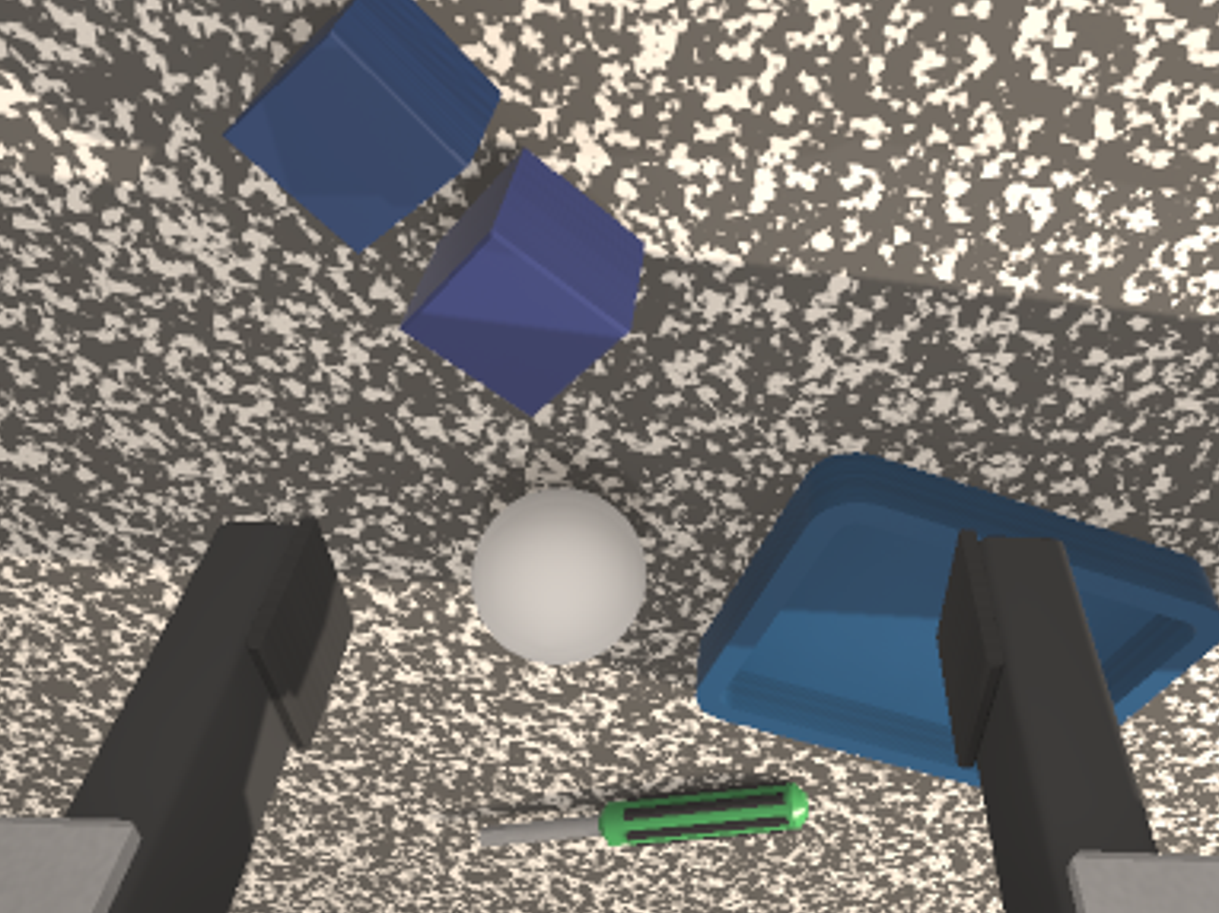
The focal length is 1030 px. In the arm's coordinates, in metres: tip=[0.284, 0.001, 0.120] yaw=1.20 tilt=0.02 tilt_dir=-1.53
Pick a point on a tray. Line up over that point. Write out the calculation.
Tray: pixel (886, 612)
Spot straight below the gripper: (695, 128)
Offset right in the image ≈ 0.047 m
Offset up in the image ≈ -0.133 m
Image right, in the arm's axes = (cos(yaw), sin(yaw)) = (cos(1.20), sin(1.20)) = (0.362, 0.932)
Image up, in the arm's axes = (-sin(yaw), cos(yaw)) = (-0.932, 0.362)
Move = offset right × image right + offset up × image up = 0.047 × (0.362, 0.932) + (-0.133) × (-0.932, 0.362) = (0.141, -0.004) m
Goal = tip + move = (0.284, 0.001) + (0.141, -0.004) = (0.425, -0.003) m
Distance to move = √(0.141² + (-0.004)²) = 0.141 m
Lined up to begin with (within 0.02 m)? 0.141 ≥ 0.02, so no
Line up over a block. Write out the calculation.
Block: pixel (526, 287)
Spot straight below the gripper: (695, 128)
Offset right in the image ≈ -0.027 m
Offset up in the image ≈ -0.015 m
Image right, in the arm's axes = (cos(yaw), sin(yaw)) = (cos(1.20), sin(1.20)) = (0.362, 0.932)
Image up, in the arm's axes = (-sin(yaw), cos(yaw)) = (-0.932, 0.362)
Move = offset right × image right + offset up × image up = -0.027 × (0.362, 0.932) + (-0.015) × (-0.932, 0.362) = (0.004, -0.031) m
Goal = tip + move = (0.284, 0.001) + (0.004, -0.031) = (0.288, -0.030) m
Distance to move = √(0.004² + (-0.031)²) = 0.031 m
Lined up to begin with (within 0.02 m)? 0.031 ≥ 0.02, so no
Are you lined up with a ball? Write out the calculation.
Ball: pixel (558, 577)
Spot straight below the gripper: (695, 128)
Offset right in the image ≈ -0.029 m
Offset up in the image ≈ -0.086 m
Image right, in the arm's axes = (cos(yaw), sin(yaw)) = (cos(1.20), sin(1.20)) = (0.362, 0.932)
Image up, in the arm's axes = (-sin(yaw), cos(yaw)) = (-0.932, 0.362)
Move = offset right × image right + offset up × image up = -0.029 × (0.362, 0.932) + (-0.086) × (-0.932, 0.362) = (0.070, -0.058) m
Goal = tip + move = (0.284, 0.001) + (0.070, -0.058) = (0.354, -0.057) m
Distance to move = √(0.070² + (-0.058)²) = 0.091 m
Lined up (within 0.02 m)? 0.091 ≥ 0.02, so no
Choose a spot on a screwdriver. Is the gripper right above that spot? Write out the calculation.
Screwdriver: pixel (673, 819)
Spot straight below the gripper: (695, 128)
Offset right in the image ≈ -0.010 m
Offset up in the image ≈ -0.231 m
Image right, in the arm's axes = (cos(yaw), sin(yaw)) = (cos(1.20), sin(1.20)) = (0.362, 0.932)
Image up, in the arm's axes = (-sin(yaw), cos(yaw)) = (-0.932, 0.362)
Move = offset right × image right + offset up × image up = -0.010 × (0.362, 0.932) + (-0.231) × (-0.932, 0.362) = (0.212, -0.093) m
Goal = tip + move = (0.284, 0.001) + (0.212, -0.093) = (0.496, -0.092) m
Distance to move = √(0.212² + (-0.093)²) = 0.232 m
Lined up (within 0.02 m)? 0.232 ≥ 0.02, so no
